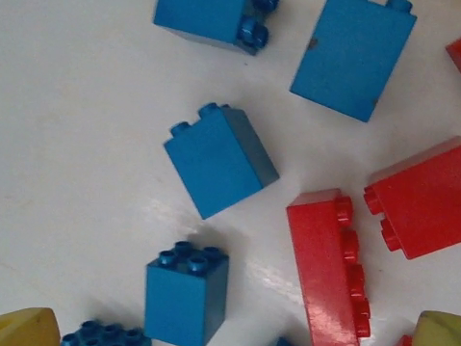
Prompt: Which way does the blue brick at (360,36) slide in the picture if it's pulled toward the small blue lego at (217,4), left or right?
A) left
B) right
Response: A

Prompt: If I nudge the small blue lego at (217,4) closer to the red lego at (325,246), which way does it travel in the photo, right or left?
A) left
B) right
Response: B

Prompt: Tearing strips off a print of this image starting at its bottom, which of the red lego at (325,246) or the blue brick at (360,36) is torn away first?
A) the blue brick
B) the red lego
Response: B

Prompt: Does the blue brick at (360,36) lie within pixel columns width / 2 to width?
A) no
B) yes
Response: B

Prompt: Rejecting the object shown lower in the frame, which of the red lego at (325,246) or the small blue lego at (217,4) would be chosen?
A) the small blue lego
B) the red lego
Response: A

